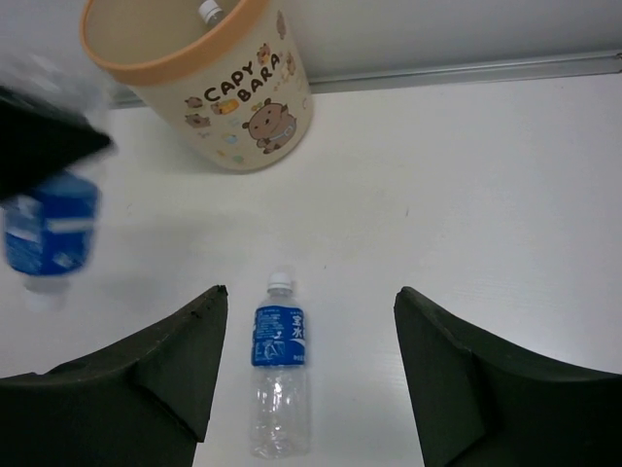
Check whether the spot at pixel (117, 108) lies at a greater depth than the bin near (175, 107). True or false?

True.

Along the viewing direction, how far away is the spot at pixel (420, 159) (centimeters)? No need to be exact. Number only.

54

For the spot at pixel (401, 153) and the spot at pixel (409, 448), how much farther from the camera is the first (centimeters)? No need to be exact. Number only.

14

